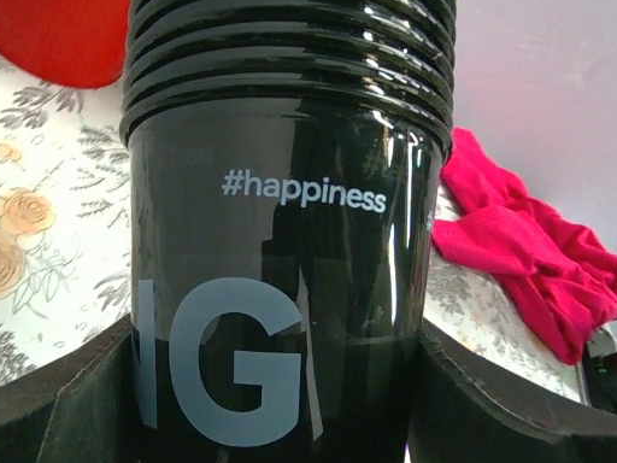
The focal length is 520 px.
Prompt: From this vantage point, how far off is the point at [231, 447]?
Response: 9.7cm

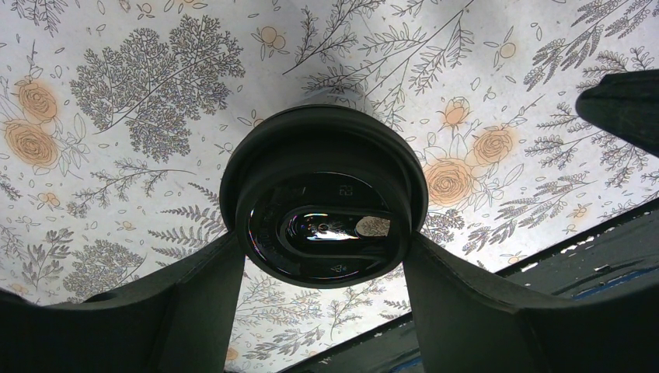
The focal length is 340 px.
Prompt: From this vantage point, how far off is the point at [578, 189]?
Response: 25.3cm

